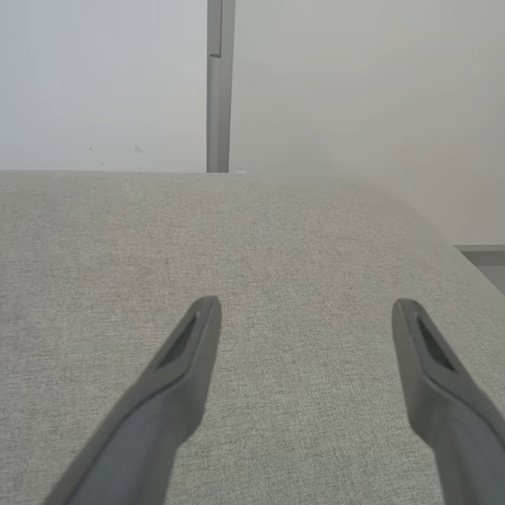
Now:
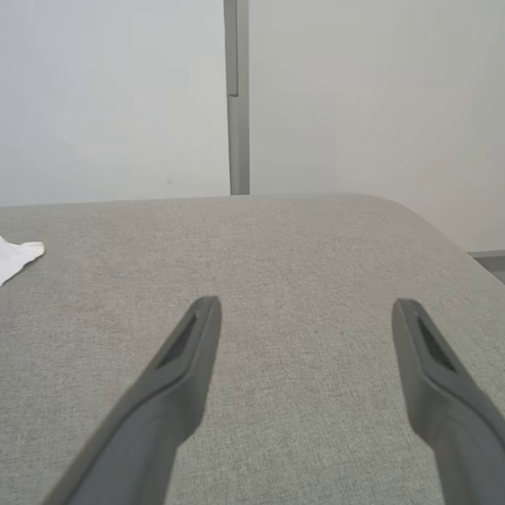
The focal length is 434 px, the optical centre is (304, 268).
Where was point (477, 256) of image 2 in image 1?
[464, 250]
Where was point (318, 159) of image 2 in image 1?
[306, 135]
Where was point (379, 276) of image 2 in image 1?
[371, 287]
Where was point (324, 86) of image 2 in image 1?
[318, 55]
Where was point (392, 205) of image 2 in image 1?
[386, 197]
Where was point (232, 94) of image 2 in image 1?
[213, 55]
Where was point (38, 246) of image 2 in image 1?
out of view
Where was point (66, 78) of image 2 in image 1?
[18, 21]
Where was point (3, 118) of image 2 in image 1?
out of view
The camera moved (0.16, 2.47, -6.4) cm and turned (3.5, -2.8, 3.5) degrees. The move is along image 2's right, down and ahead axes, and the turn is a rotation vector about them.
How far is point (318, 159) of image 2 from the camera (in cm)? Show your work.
Same point in image 1: (306, 135)
Lens distortion: small
With the camera's turn undone = (306, 135) rotated by (-3.5, 2.8, -3.5) degrees = (320, 163)
Parallax in y = 163 - 159 = 4 px, too small to triangulate
Estimated depth ~ 84.6 cm
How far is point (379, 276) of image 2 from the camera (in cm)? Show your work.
Same point in image 1: (371, 287)
Lens distortion: small
With the camera's turn undone = (371, 287) rotated by (-3.5, 2.8, -3.5) degrees = (395, 309)
Parallax in y = 309 - 276 = 33 px
Pixels from centre = 309 - 268 = 41 px
Depth = (focal length * move down - pixels from centre * move ahead) / parallax = (434 * 2.47 - 41 * (-6.4)) / 33 = (1071.98 - (-262.4)) / 33 = 1334.38 / 33 = 40.4 cm
